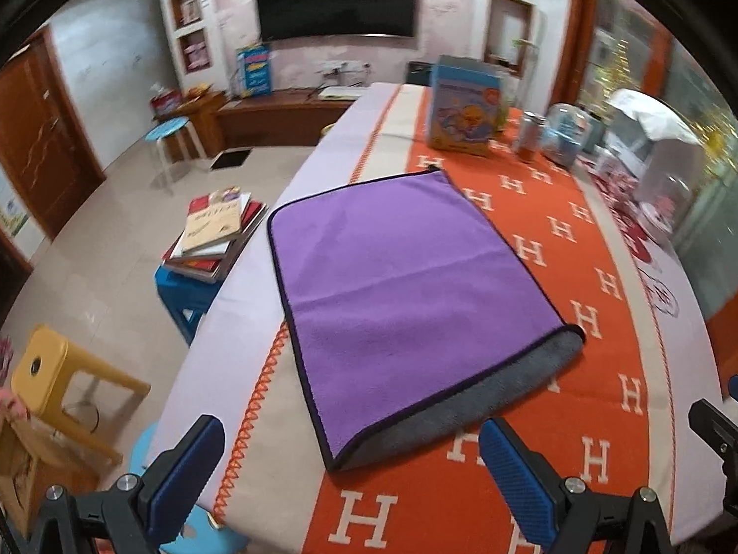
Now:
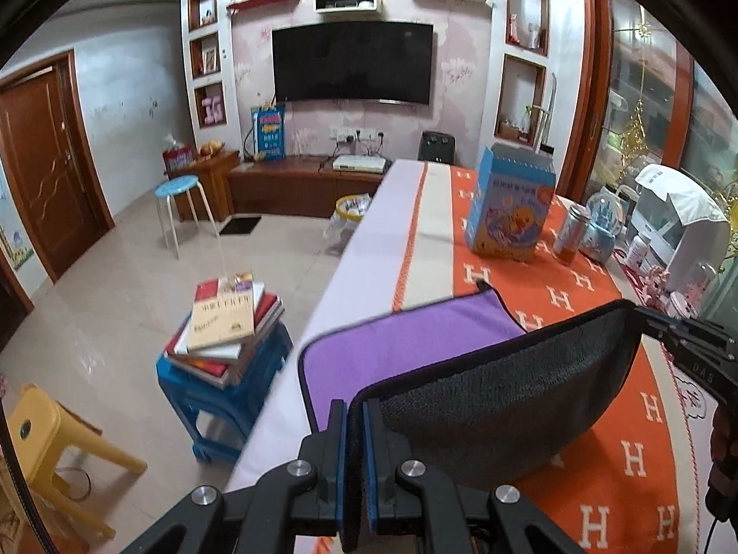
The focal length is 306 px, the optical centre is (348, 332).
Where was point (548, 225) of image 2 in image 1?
[510, 132]
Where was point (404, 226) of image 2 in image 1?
[369, 129]
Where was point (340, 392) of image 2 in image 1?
[300, 242]
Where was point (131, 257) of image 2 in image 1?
[126, 202]
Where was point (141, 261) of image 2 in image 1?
[136, 204]
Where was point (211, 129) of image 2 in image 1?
[197, 73]
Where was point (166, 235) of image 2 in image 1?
[158, 177]
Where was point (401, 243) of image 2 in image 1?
[364, 141]
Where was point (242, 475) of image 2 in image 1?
[217, 305]
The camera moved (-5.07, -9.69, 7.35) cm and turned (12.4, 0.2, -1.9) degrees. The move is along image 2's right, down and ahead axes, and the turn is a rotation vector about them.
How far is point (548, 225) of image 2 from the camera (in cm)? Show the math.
In image 1: (510, 132)
Lens distortion: too large to triangulate
Estimated depth ≈ 59.5 cm
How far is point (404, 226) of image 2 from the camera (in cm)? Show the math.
In image 1: (369, 129)
Lens distortion: too large to triangulate
Estimated depth ≈ 53.9 cm
